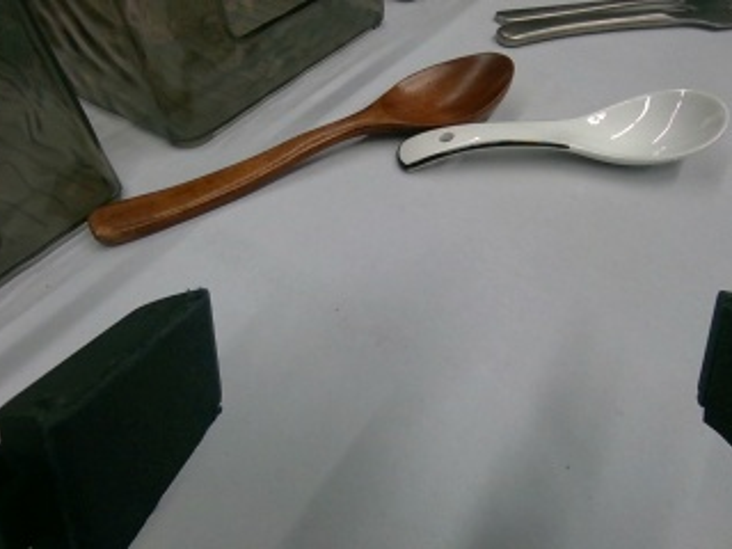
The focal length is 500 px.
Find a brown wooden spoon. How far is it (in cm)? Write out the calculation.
Pixel: (449, 94)
Edge pixels: (90, 220), (513, 72)
Apparent size = sqrt((513 - 90)**2 + (220 - 72)**2) = 448 px
True size ~ 17.7 cm
Distance from the camera = focal length * true size / apparent size = 500 * 17.7 / 448 = 19.8 cm
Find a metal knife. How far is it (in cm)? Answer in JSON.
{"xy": [520, 33], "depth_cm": 27.4}
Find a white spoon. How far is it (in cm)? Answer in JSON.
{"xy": [655, 129], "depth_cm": 20.7}
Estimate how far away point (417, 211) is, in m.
0.188
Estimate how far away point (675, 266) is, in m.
0.177
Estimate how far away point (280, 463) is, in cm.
12.8
